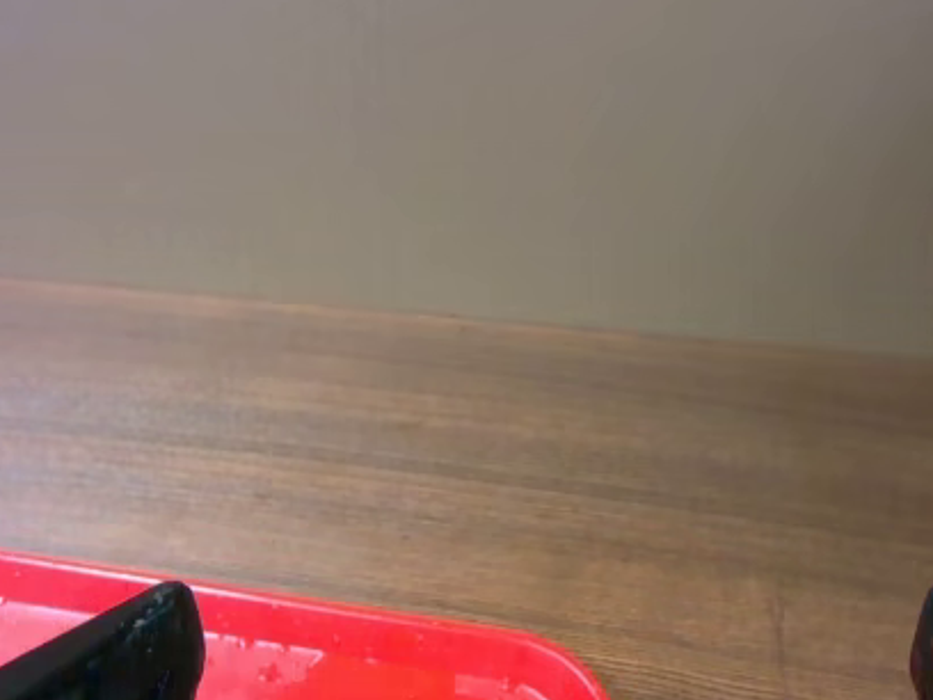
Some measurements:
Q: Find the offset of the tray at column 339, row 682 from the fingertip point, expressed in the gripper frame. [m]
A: 0.089 left, then 0.175 down, then 0.142 forward
